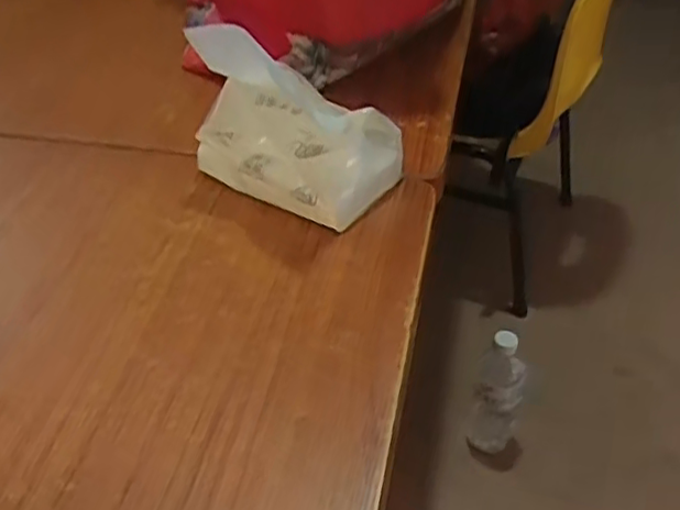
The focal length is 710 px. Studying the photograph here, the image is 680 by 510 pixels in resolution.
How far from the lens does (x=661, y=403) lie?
115.7 cm

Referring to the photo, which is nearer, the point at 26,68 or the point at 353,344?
the point at 353,344

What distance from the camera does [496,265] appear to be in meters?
1.20

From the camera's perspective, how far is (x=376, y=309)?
1.441 ft

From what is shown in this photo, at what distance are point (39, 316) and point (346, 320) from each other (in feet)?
0.62

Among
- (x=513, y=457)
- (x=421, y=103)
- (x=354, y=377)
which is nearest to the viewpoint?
(x=354, y=377)

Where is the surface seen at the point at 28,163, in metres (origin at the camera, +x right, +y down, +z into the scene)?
(-0.245, -0.072, 0.558)

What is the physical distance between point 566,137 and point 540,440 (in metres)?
0.60

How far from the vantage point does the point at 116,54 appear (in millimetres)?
662

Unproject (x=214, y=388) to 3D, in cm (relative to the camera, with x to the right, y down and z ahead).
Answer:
(-6.9, 7.3, 38.9)

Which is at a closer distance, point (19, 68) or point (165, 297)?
point (165, 297)

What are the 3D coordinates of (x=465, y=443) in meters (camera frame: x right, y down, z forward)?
(0.187, 0.280, 1.055)

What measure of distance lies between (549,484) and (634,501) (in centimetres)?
17.6

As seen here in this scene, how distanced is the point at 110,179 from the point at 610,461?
36.42 inches

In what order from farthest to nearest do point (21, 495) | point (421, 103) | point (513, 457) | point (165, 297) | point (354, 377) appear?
point (513, 457), point (421, 103), point (165, 297), point (354, 377), point (21, 495)

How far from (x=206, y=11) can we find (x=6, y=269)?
0.35 metres

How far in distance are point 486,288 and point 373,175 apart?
2.520 feet

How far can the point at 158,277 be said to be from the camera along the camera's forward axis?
460mm

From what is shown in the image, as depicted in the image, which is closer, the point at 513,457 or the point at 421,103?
the point at 421,103

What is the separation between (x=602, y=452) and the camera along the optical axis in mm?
1129

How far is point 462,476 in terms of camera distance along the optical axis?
3.398 feet

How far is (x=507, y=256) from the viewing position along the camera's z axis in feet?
3.93

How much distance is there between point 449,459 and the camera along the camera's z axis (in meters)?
1.05
